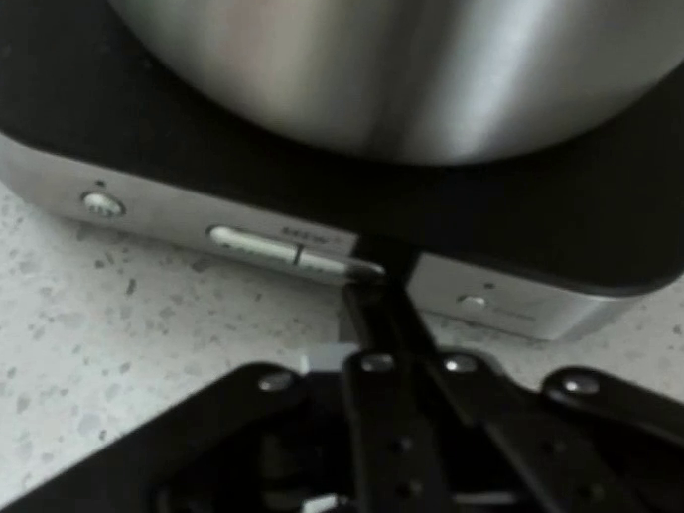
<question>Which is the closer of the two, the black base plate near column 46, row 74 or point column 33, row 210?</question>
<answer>Closer: the black base plate near column 46, row 74</answer>
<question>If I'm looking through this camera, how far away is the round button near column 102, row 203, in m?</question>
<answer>Maybe 0.157 m.</answer>
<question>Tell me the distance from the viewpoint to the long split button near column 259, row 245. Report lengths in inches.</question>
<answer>About 6.4 in from the camera.</answer>
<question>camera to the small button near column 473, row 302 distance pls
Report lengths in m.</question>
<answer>Maybe 0.170 m.</answer>
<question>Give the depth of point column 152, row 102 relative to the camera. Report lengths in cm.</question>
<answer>It's about 15.5 cm away.</answer>
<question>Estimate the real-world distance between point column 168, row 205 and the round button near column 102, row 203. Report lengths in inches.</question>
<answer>0.6 in</answer>
